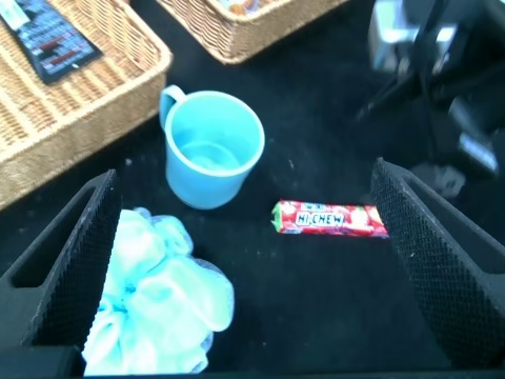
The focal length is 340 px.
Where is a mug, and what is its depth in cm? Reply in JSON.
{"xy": [211, 125], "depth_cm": 31.6}
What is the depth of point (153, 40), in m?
0.33
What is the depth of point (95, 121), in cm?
30.8
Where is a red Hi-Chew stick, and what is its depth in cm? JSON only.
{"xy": [301, 217], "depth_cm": 33.3}
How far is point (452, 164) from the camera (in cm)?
23.3
